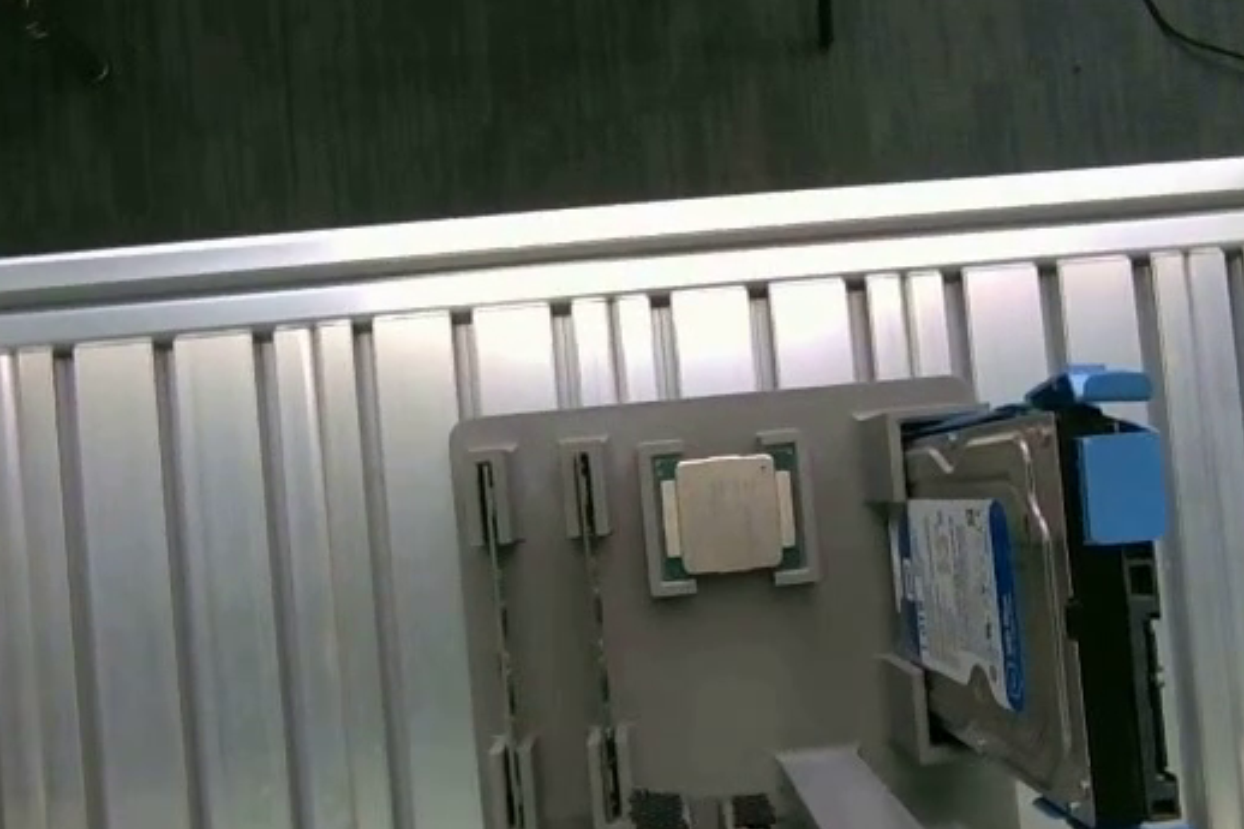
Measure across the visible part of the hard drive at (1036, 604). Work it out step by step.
Physical size ~ 10.6 cm
Edge pixels: (1018, 405), (1056, 812)
Apparent size = sqrt((1056 - 1018)**2 + (812 - 405)**2) = 409 px
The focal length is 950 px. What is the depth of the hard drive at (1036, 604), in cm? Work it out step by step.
Depth = focal length * physical size / apparent size = 950 * 10.6 / 409 = 24.6 cm
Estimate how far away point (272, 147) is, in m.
1.216
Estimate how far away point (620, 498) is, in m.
0.368
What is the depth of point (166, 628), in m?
0.372
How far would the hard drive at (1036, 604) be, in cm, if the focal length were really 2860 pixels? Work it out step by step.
Depth = focal length * physical size / apparent size = 2860 * 10.6 / 409 = 74.1 cm
